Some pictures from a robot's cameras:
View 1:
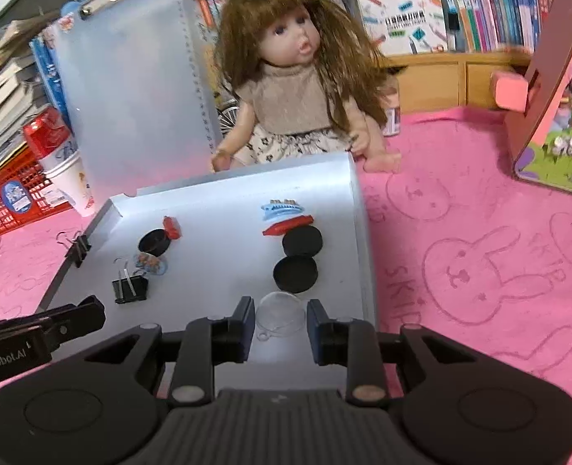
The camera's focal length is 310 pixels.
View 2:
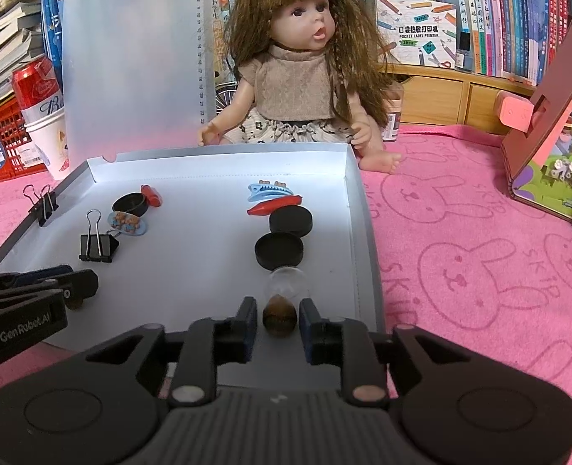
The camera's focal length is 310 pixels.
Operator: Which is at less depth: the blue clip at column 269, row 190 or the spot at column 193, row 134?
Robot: The blue clip at column 269, row 190
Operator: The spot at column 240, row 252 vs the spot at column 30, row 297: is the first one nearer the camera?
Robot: No
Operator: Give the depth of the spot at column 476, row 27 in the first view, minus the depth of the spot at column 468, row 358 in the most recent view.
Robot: 9 in
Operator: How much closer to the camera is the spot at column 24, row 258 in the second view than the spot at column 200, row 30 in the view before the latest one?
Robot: 4 in
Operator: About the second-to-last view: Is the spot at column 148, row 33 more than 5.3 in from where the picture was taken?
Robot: Yes
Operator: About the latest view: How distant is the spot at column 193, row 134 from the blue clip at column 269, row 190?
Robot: 6 in
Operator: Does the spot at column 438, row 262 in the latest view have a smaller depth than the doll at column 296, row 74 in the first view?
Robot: Yes
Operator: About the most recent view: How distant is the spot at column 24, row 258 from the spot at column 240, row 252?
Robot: 8 in
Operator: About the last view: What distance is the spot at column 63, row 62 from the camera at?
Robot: 12 in
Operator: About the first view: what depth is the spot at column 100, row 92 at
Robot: 13 in
